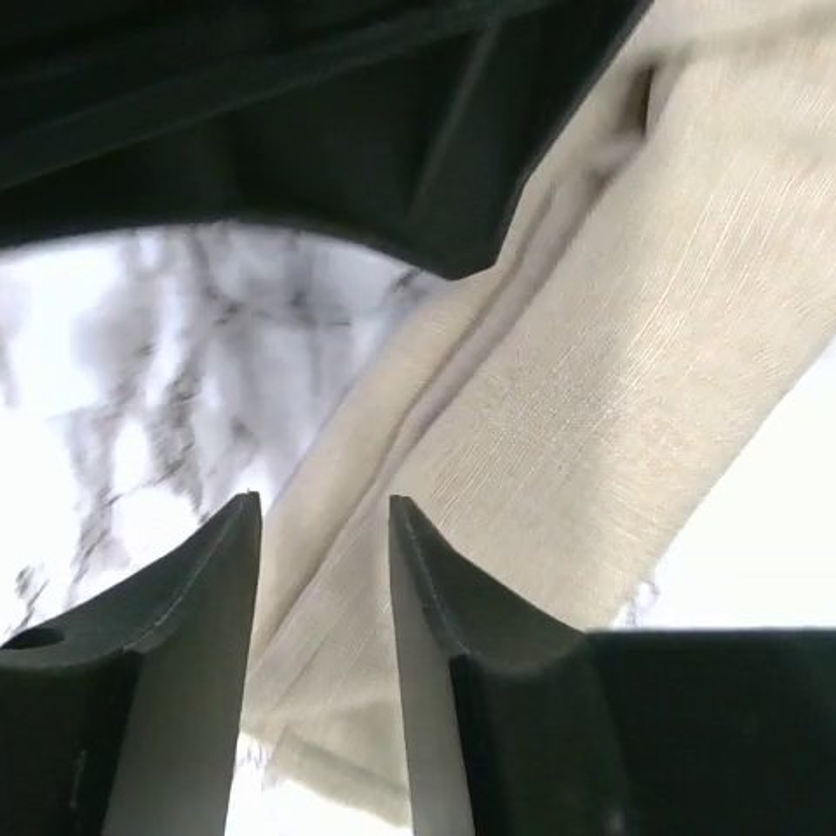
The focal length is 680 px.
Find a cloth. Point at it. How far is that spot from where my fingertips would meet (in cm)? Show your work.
Where the fingertips would meet: at (323, 512), depth ≈ 14.9 cm
Cloth: at (563, 404), depth ≈ 17.1 cm
Ahead = object depth - fingertip depth = 17.1 - 14.9 = 2.2 cm
Right of the fingertips ≈ 5.9 cm
Down from the fingertips ≈ -2.4 cm
Straight-line distance = √(ahead² + right² + down²) = √(2.2² + 5.9² + (-2.4)²) = 6.7 cm
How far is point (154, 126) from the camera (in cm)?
6.7
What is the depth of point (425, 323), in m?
0.18
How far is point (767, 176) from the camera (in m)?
0.16
